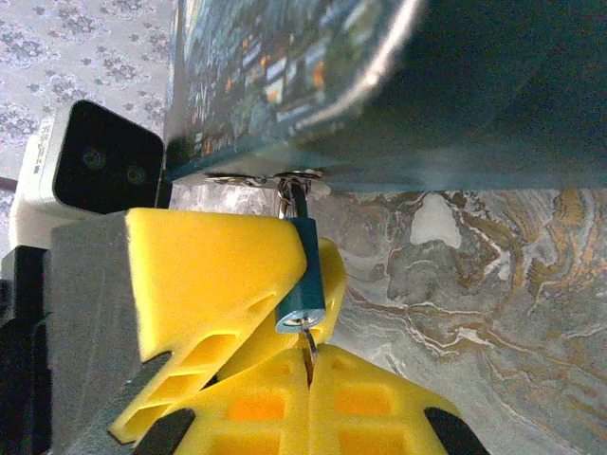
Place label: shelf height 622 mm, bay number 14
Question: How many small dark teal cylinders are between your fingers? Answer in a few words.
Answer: Just one

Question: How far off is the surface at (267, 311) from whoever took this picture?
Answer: Roughly 8.7 cm from the viewpoint.

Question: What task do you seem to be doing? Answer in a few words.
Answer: Gripping a small dark teal handle

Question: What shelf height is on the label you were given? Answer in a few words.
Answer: 622 mm

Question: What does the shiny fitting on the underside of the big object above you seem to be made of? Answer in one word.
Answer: Metal

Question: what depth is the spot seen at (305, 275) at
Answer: The camera is 9.1 cm from the spot seen at (305, 275).

